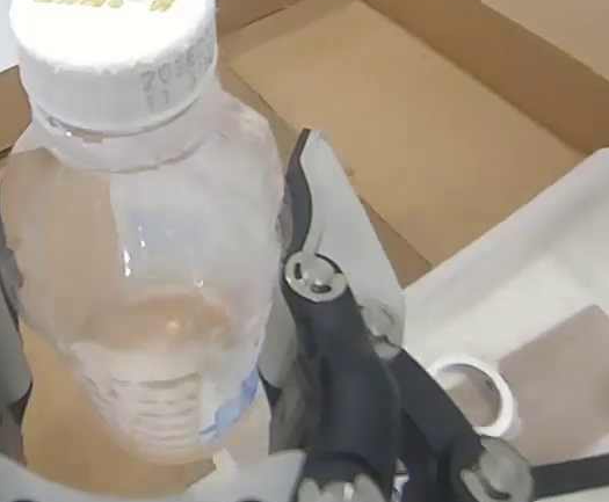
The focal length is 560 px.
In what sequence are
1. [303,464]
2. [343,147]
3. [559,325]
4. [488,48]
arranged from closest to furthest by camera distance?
[303,464], [559,325], [343,147], [488,48]

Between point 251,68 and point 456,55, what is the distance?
18.1 centimetres

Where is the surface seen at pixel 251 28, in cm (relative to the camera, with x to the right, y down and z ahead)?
(-4.6, -21.8, 53.6)

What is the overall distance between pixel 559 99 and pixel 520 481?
45.3 cm

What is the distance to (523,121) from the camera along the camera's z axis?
50.6 cm

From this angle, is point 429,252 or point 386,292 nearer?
point 386,292

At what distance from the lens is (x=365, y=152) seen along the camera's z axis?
0.472 m

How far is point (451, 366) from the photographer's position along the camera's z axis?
383 mm

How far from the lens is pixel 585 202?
0.372 m

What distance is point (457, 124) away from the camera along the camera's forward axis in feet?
1.629

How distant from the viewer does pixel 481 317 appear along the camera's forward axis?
1.361 ft

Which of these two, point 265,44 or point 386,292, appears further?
point 265,44

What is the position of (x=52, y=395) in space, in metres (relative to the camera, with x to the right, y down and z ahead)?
(-0.155, 0.095, 0.345)

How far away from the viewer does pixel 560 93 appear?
1.572 feet

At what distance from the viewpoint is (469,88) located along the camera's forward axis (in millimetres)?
520

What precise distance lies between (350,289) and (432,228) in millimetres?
351

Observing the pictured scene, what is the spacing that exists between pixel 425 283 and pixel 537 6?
326mm
